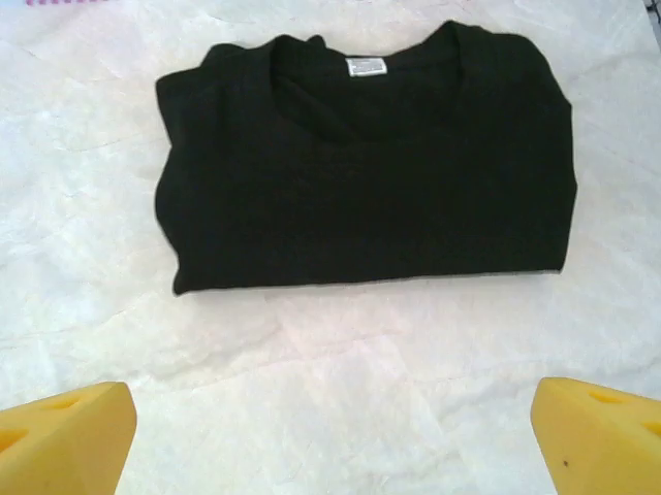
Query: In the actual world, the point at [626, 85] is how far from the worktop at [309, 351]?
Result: 31.9 centimeters
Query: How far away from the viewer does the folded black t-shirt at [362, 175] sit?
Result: 25.1 centimeters
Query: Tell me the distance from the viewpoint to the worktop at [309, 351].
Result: 27.0 centimeters
